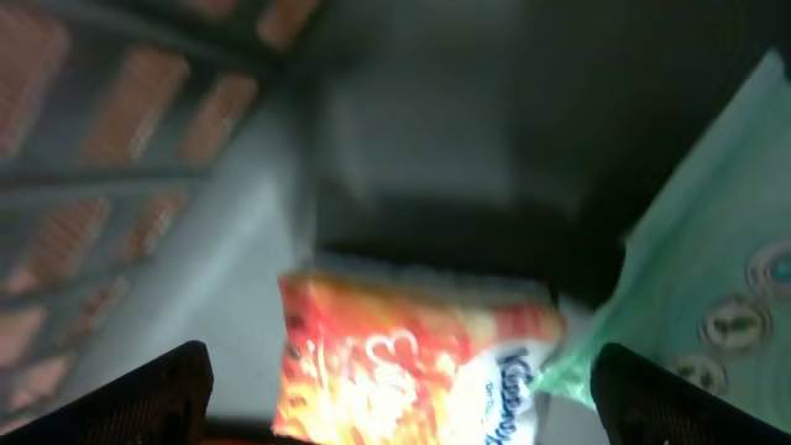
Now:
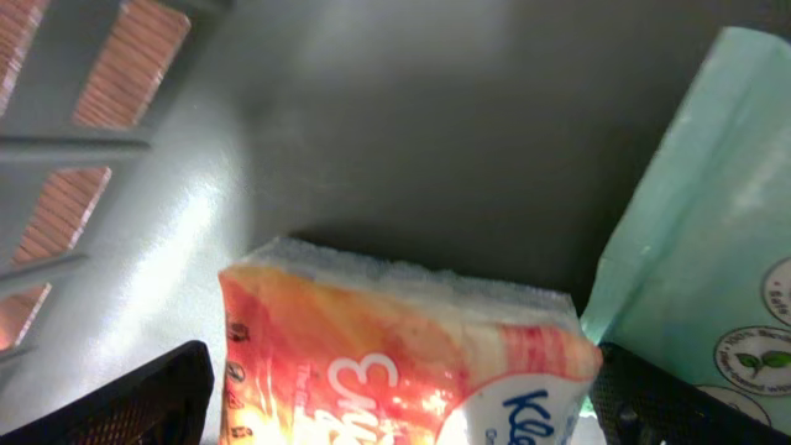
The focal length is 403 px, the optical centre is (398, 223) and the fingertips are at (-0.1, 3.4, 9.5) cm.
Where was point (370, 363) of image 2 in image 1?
[396, 338]
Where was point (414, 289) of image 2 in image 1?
[425, 283]
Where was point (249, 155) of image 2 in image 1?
[302, 180]
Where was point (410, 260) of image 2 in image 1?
[421, 262]
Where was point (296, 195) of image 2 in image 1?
[334, 216]
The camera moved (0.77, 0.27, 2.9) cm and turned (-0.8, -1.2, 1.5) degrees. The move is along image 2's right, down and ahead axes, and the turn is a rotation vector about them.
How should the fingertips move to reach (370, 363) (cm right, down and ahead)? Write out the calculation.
Match in image 1: (396, 338)
Lens distortion: small
With the camera's turn undone = (396, 338) rotated by (0.8, 1.2, -1.5) degrees = (407, 332)
Parallax in x = 407 - 370 = 37 px
Pixels from centre = 407 - 398 = 9 px
Depth = (focal length * move right - pixels from centre * move ahead) / parallax = (403 * 0.77 - 9 * 2.9) / 37 = (310.31 - 26.1) / 37 = 284.21 / 37 = 7.7 cm
Right of the camera = (x - centre x) * depth / focal length = (370 - 398) * 7.7 / 403 = -0.5 cm
Down from the camera = (y - centre y) * depth / focal length = (363 - 223) * 7.7 / 403 = 2.7 cm
Offset = (right, down, depth) - fingertips = (-0.5, 2.7, 7.7) - (-0.1, 3.4, 9.5) = (-0.4, -0.7, -1.8) cm
Between the fingers? maybe
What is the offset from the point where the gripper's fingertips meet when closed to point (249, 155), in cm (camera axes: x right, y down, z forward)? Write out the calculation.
Match in image 1: (302, 180)
Lens distortion: small
With the camera's turn undone = (302, 180) rotated by (0.8, 1.2, -1.5) degrees = (310, 177)
Parallax in x = 310 - 249 = 61 px
Pixels from centre = 310 - 398 = -88 px
Depth = (focal length * move right - pixels from centre * move ahead) / parallax = (403 * 0.77 - (-88) * 2.9) / 61 = (310.31 - (-255.2)) / 61 = 565.51 / 61 = 9.3 cm
Right of the camera = (x - centre x) * depth / focal length = (249 - 398) * 9.3 / 403 = -3.4 cm
Down from the camera = (y - centre y) * depth / focal length = (155 - 223) * 9.3 / 403 = -1.6 cm
Offset = (right, down, depth) - fingertips = (-3.4, -1.6, 9.3) - (-0.1, 3.4, 9.5) = (-3.3, -5.0, -0.2) cm
Between the fingers? no
